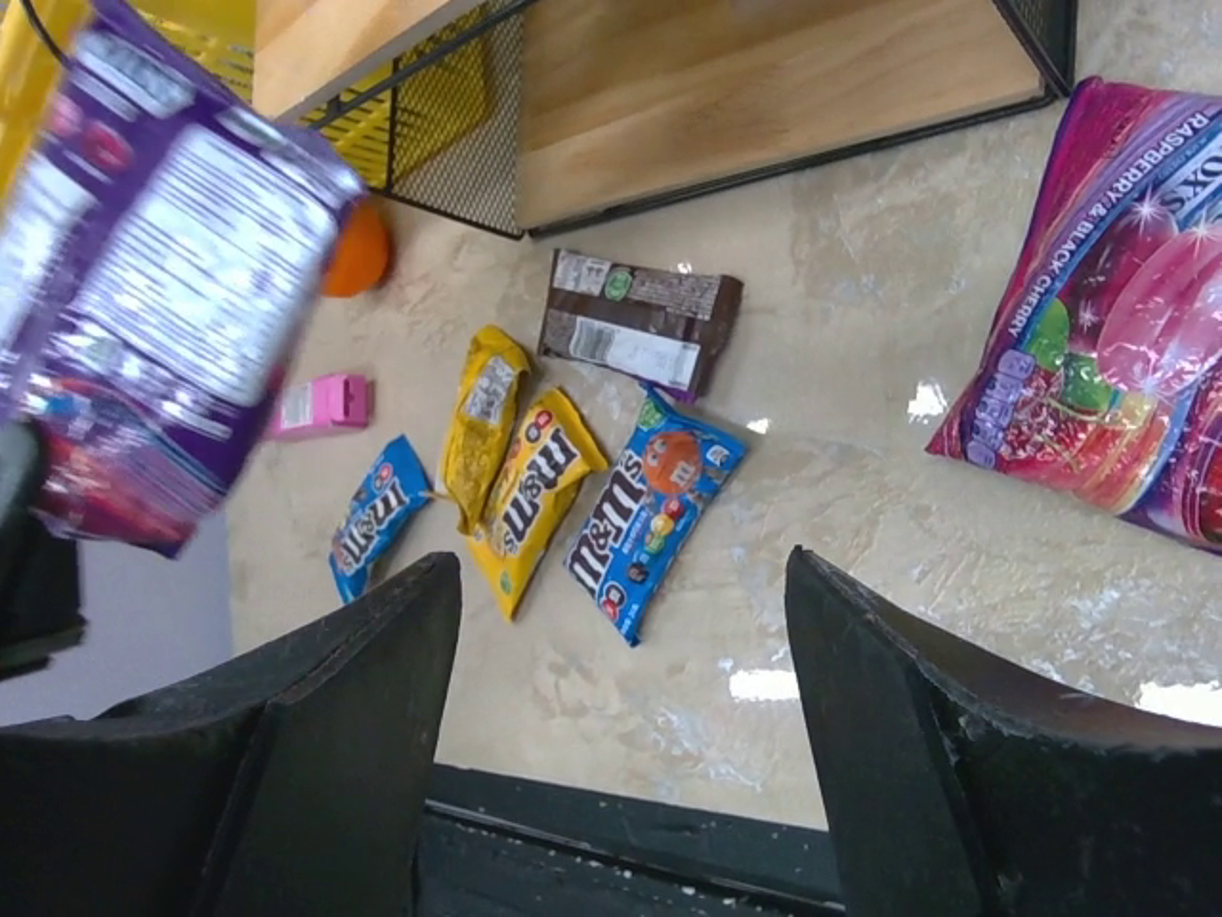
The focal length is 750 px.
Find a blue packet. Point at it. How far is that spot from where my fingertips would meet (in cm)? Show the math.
Where the fingertips would meet: pixel (619, 560), depth ≈ 14.9 cm
Blue packet: pixel (676, 459), depth ≈ 35.5 cm
Forward = object depth - fingertip depth = 35.5 - 14.9 = 20.6 cm
Right of the fingertips ≈ 2.5 cm
Down from the fingertips ≈ -2.3 cm
Straight-line distance = √(forward² + right² + down²) = √(20.6² + 2.5² + (-2.3)²) = 20.9 cm
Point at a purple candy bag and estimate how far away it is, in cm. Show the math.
Pixel: (172, 228)
Edges: (48, 523), (228, 92)
Size in the image = √((228 - 48)² + (523 - 92)²) = 467 px
Physical size ≈ 13.7 cm
Depth = focal length × physical size / size in the image = 750 × 13.7 / 467 = 22.0 cm
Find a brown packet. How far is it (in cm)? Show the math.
Pixel: (646, 323)
Edges: (630, 373), (649, 269)
Size in the image = √((649 - 630)² + (373 - 269)²) = 106 px
Physical size ≈ 5.3 cm
Depth = focal length × physical size / size in the image = 750 × 5.3 / 106 = 37.5 cm
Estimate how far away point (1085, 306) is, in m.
0.228
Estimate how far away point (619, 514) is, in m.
0.374
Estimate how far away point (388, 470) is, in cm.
54.8
